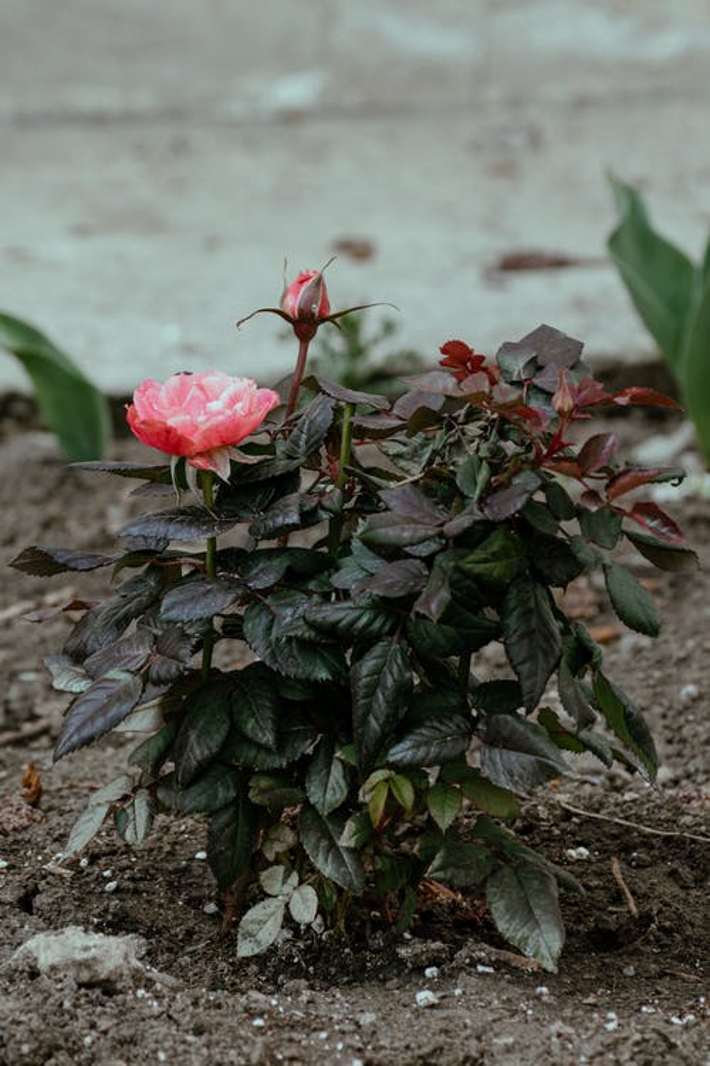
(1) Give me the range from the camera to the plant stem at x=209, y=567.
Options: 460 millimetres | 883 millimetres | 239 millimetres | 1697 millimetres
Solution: 883 millimetres
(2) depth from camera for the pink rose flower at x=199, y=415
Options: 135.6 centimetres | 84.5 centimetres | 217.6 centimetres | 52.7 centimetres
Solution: 84.5 centimetres
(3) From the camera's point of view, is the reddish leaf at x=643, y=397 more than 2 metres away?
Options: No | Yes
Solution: No
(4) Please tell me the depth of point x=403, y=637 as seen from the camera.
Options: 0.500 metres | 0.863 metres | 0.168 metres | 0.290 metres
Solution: 0.863 metres
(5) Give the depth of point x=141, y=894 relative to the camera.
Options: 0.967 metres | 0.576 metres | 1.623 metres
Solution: 0.967 metres
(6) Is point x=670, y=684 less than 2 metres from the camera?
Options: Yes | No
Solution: Yes
